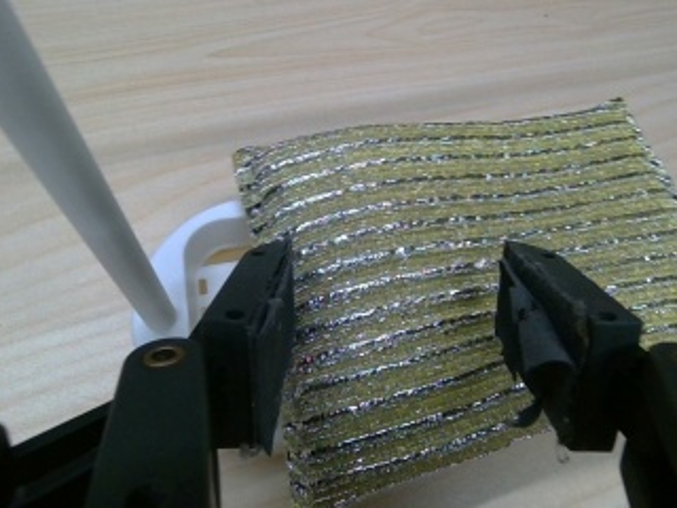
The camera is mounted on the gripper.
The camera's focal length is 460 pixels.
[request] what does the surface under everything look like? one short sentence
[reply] It's pale with a light wood grain.
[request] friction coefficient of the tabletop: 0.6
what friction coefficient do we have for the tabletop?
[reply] 0.6
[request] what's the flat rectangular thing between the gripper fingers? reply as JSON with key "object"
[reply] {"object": "scouring sponge"}
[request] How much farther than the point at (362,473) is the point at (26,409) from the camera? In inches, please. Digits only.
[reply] 1.0
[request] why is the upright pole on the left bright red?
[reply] it's not red, it's white/grey
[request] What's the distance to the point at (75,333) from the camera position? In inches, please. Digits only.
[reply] 5.4
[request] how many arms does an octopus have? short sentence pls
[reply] An octopus has eight arms.
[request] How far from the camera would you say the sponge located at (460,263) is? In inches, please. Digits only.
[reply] 4.1
